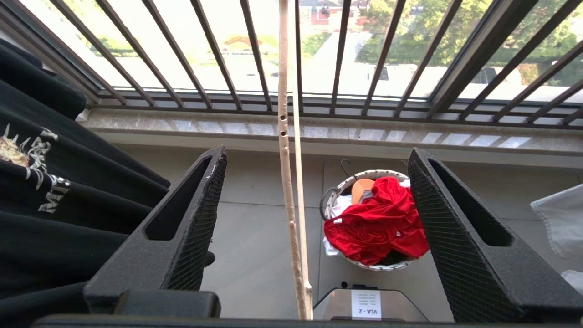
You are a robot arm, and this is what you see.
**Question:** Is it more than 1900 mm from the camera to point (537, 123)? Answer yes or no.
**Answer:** No.

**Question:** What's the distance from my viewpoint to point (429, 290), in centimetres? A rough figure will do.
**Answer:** About 126 cm.

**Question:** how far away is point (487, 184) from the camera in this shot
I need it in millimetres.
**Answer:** Maybe 1391 mm.

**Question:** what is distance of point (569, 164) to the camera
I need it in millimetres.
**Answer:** I'd estimate 1293 mm.

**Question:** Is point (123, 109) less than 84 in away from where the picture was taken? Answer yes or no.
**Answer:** Yes.

